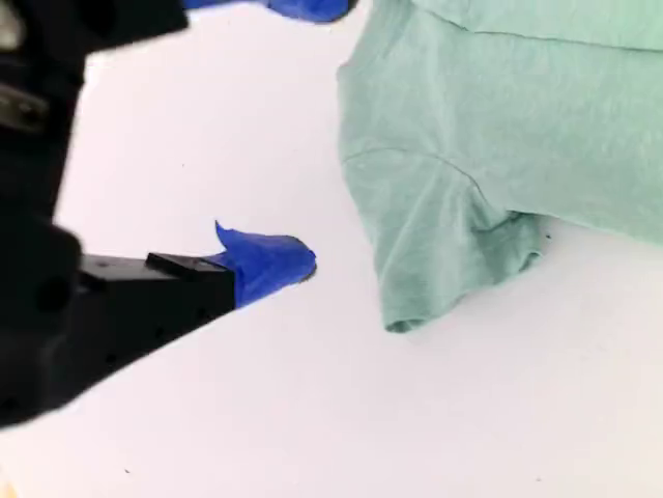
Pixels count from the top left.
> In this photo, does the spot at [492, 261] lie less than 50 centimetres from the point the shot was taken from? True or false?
true
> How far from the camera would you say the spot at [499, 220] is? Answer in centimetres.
25.3 centimetres
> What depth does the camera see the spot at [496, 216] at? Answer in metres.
0.253 metres
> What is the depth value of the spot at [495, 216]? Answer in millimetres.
253 millimetres
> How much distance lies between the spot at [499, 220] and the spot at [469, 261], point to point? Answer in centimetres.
2.8 centimetres
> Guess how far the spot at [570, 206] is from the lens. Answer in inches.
9.3 inches
